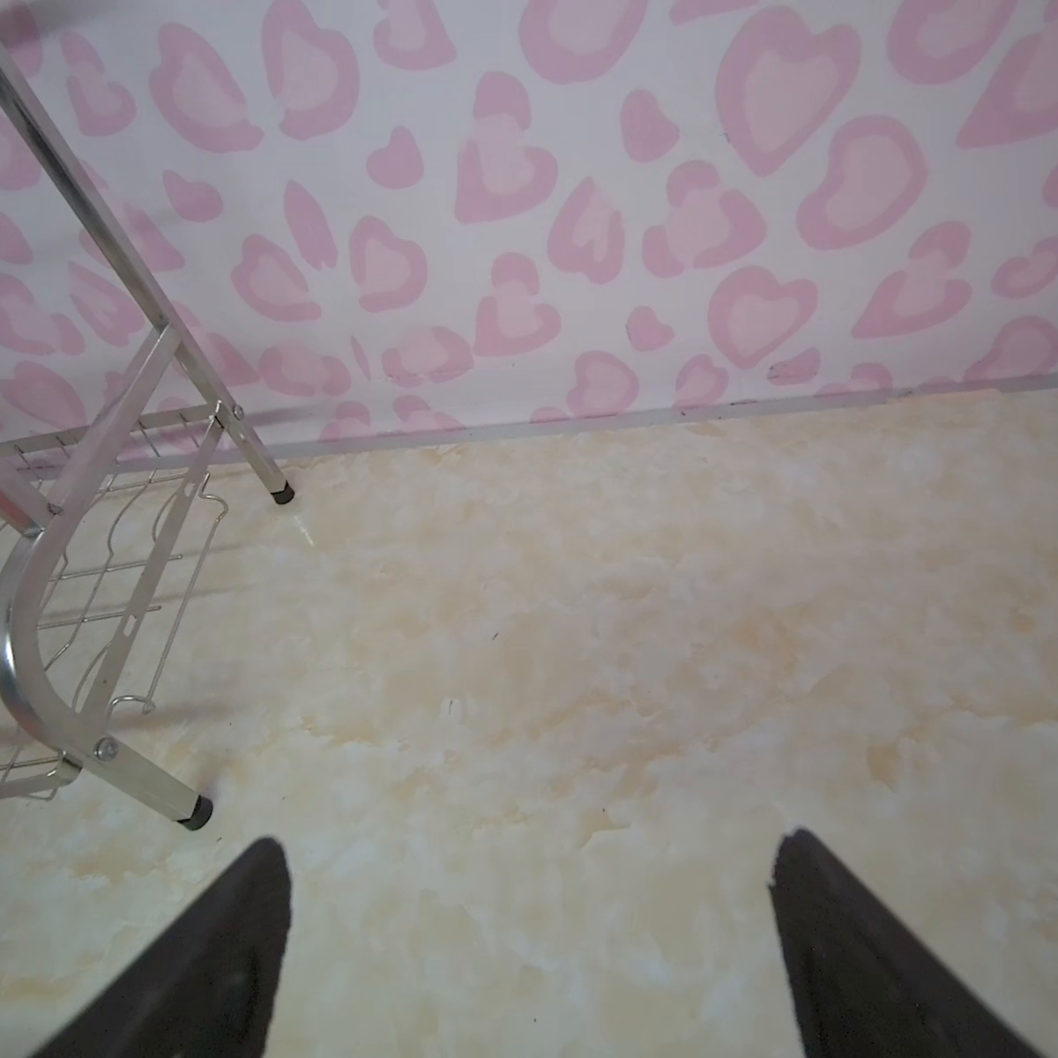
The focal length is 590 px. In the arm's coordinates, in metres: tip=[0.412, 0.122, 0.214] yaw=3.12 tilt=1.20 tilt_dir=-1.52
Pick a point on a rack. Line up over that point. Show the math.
Rack: pixel (21, 567)
Going straight down, the gripper lands at: (611, 1009)
Gap right in the image: about -0.217 m
Gap up in the image: about 0.130 m
Image right, in the arm's axes = (cos(yaw), sin(yaw)) = (cos(3.12), sin(3.12)) = (-1.000, 0.022)
Image up, in the arm's axes = (-sin(yaw), cos(yaw)) = (-0.022, -1.000)
Move = gap right * image right + gap up * image up = -0.217 * (-1.000, 0.022) + 0.130 * (-0.022, -1.000) = (0.214, -0.135) m
Goal = tip + move = (0.412, 0.122) + (0.214, -0.135) = (0.626, -0.013) m
Length of the move = sqrt(0.214^2 + (-0.135)^2) = 0.253 m
Already lined up (within 0.02 m)? 0.253 >= 0.02, so no
